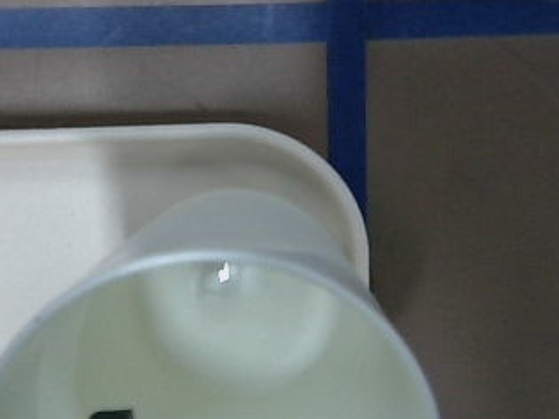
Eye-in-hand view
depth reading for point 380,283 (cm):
22
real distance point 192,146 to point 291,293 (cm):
5
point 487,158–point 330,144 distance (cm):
4
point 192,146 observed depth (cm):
21
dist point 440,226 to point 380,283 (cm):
2
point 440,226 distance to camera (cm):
22
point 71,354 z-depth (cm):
18
